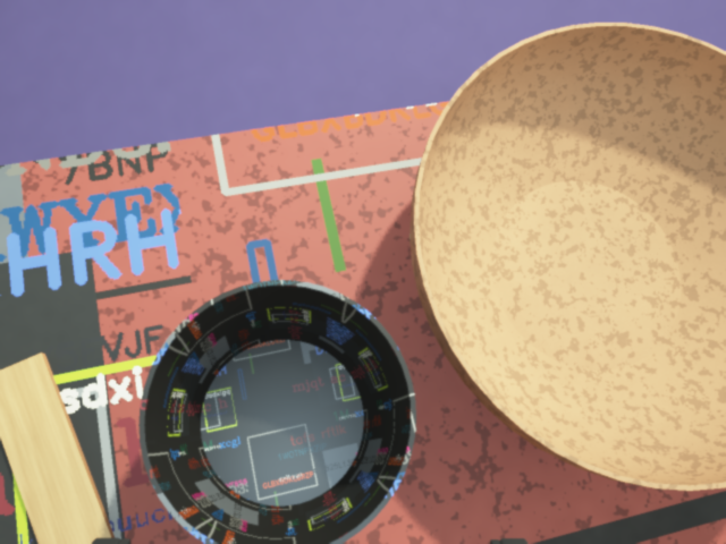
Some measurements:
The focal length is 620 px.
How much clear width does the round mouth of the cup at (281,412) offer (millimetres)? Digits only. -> 77
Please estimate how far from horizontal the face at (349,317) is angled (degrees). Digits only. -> 85
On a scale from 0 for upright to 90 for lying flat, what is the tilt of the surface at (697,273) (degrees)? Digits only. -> 63
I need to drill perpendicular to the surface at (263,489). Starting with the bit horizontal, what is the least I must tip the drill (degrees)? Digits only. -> 90
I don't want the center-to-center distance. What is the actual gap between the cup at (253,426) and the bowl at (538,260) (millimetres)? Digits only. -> 16
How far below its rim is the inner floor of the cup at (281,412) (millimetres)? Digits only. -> 54
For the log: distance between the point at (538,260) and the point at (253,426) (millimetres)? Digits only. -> 134
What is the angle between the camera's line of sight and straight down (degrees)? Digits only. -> 17
